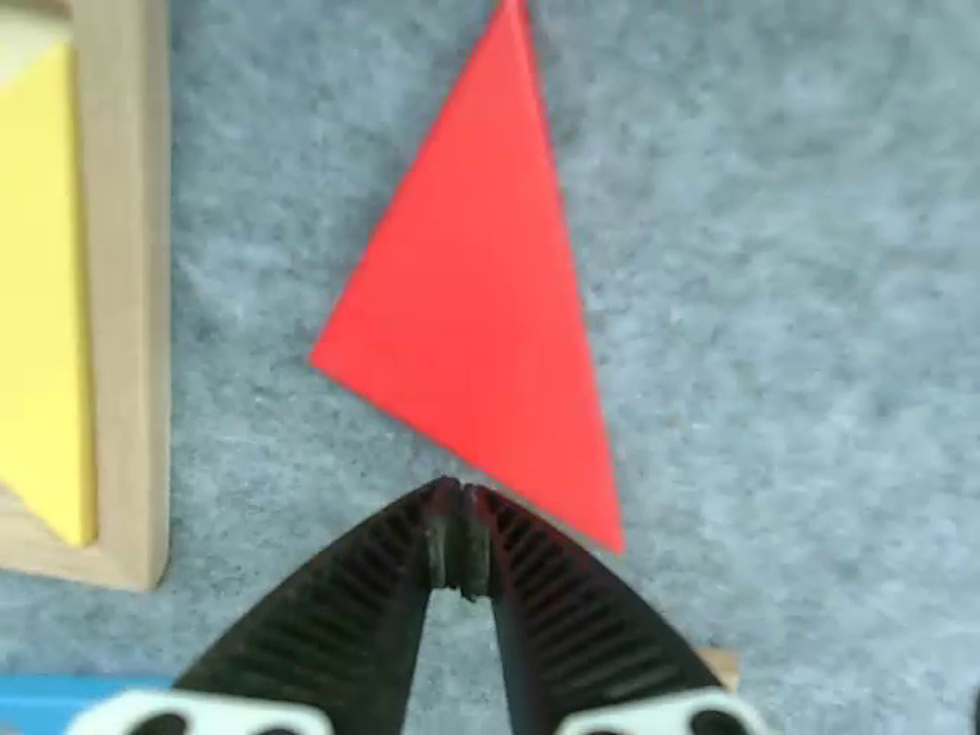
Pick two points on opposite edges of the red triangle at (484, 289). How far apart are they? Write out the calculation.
Physical span ≈ 4.2 cm
Edges: (330, 319), (574, 273)
Apparent span = √((574 - 330)² + (319 - 273)²) = 248 px
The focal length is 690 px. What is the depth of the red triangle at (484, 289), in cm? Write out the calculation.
Distance from the camera = focal length · physical span / apparent span = 690 · 4.2 / 248 = 11.7 cm
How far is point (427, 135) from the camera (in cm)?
10.6
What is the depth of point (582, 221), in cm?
11.8
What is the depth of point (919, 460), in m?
0.135
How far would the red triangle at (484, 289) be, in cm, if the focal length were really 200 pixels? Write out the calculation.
Distance from the camera = focal length · physical span / apparent span = 200 · 4.2 / 248 = 3.4 cm
